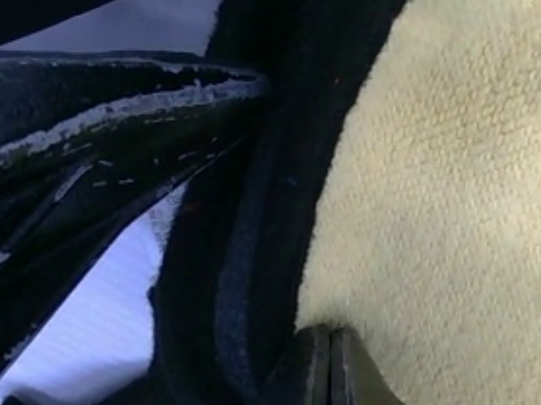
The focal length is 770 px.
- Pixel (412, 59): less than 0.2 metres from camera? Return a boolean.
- True
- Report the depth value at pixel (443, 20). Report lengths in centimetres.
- Around 10.8 centimetres.
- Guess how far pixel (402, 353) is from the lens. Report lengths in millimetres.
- It's 140 millimetres away.
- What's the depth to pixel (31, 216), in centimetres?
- About 9.2 centimetres from the camera.
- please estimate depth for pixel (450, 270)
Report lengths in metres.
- Somewhere near 0.131 metres.
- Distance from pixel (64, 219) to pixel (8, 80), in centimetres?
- Roughly 3.2 centimetres.
